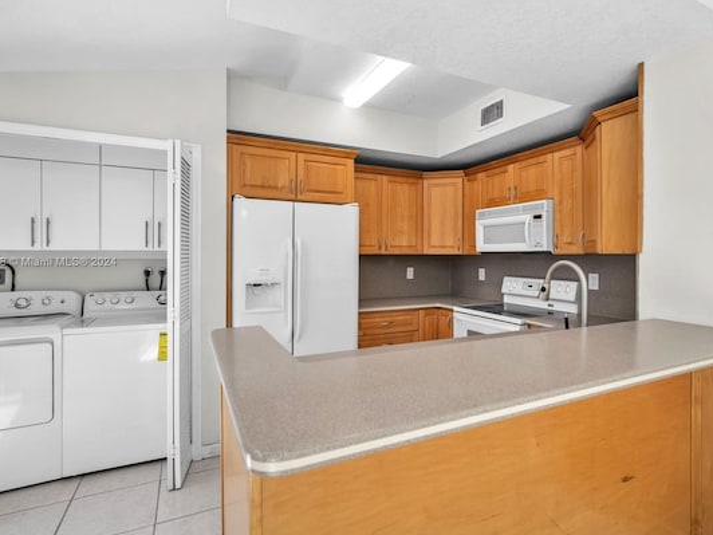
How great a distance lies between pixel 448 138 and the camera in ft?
11.2

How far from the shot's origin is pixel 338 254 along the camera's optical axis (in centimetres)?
292

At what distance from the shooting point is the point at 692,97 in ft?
4.93

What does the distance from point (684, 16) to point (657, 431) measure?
1.51 meters

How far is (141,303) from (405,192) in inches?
95.9

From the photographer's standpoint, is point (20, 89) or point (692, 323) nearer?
point (692, 323)

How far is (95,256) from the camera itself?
111 inches

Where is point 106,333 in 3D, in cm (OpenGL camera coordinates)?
(-149, -39, -239)

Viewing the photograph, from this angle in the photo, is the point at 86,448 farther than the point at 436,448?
Yes

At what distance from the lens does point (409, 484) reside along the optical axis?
2.92 ft

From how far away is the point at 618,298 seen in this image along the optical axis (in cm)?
276

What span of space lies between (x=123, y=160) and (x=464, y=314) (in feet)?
9.24

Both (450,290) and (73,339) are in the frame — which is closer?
(73,339)

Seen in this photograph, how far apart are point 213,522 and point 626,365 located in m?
2.00

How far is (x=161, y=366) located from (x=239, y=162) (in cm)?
145

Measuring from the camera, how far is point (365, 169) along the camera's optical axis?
11.8ft

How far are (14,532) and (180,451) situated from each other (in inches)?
28.8

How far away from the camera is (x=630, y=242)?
204cm

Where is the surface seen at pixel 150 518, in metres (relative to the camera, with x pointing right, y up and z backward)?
(-1.03, -1.26, -2.00)

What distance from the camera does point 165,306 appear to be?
9.52ft

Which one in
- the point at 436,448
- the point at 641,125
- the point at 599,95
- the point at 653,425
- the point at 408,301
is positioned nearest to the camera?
the point at 436,448

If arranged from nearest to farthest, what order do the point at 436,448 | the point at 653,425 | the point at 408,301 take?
the point at 436,448 < the point at 653,425 < the point at 408,301

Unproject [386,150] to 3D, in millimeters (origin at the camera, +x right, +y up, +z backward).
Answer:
(268, 1019, -3329)
